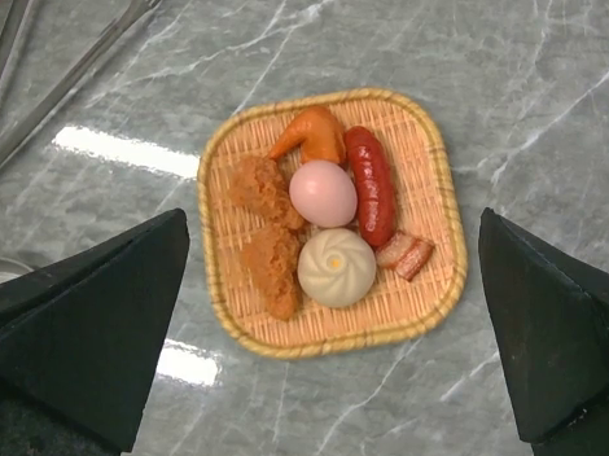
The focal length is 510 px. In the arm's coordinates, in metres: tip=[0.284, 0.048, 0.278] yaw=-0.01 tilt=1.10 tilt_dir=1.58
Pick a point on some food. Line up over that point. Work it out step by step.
Food: pixel (321, 196)
Spot straight below the gripper: (355, 254)
Gap right in the picture ≈ -0.025 m
Gap up in the picture ≈ 0.043 m
Picture right, in the arm's axes = (cos(yaw), sin(yaw)) = (cos(-0.01), sin(-0.01)) = (1.000, -0.010)
Picture up, in the arm's axes = (-sin(yaw), cos(yaw)) = (0.010, 1.000)
Move = gap right × picture right + gap up × picture up = -0.025 × (1.000, -0.010) + 0.043 × (0.010, 1.000) = (-0.025, 0.043) m
New position = tip + move = (0.284, 0.048) + (-0.025, 0.043) = (0.259, 0.091) m
Length of the move = √((-0.025)² + 0.043²) = 0.050 m
Lined up before the move (within 0.02 m)? 0.050 ≥ 0.02, so no
